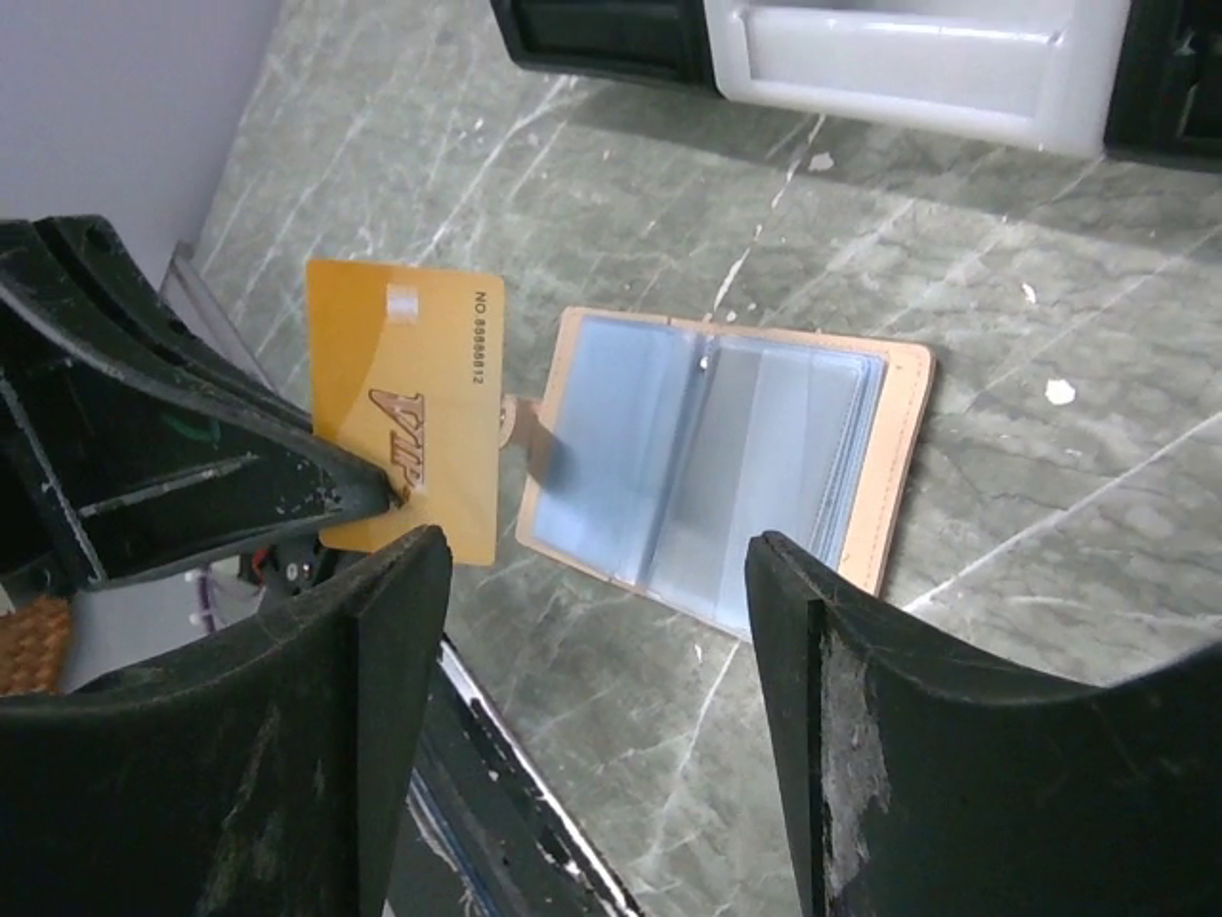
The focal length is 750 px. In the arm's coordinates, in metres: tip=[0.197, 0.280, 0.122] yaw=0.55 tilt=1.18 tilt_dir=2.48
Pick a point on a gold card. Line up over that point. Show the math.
Gold card: pixel (405, 339)
Spot straight below the gripper: (847, 552)
Offset right in the image: about -0.068 m
Offset up in the image: about 0.054 m
Image right, in the arm's axes = (cos(yaw), sin(yaw)) = (cos(0.55), sin(0.55)) = (0.853, 0.523)
Image up, in the arm's axes = (-sin(yaw), cos(yaw)) = (-0.523, 0.853)
Move = offset right * image right + offset up * image up = -0.068 * (0.853, 0.523) + 0.054 * (-0.523, 0.853) = (-0.086, 0.010) m
New position = tip + move = (0.197, 0.280) + (-0.086, 0.010) = (0.111, 0.290) m
Distance to move = sqrt((-0.086)^2 + 0.010^2) = 0.087 m
Lined up before the move (within 0.02 m)? 0.087 >= 0.02, so no
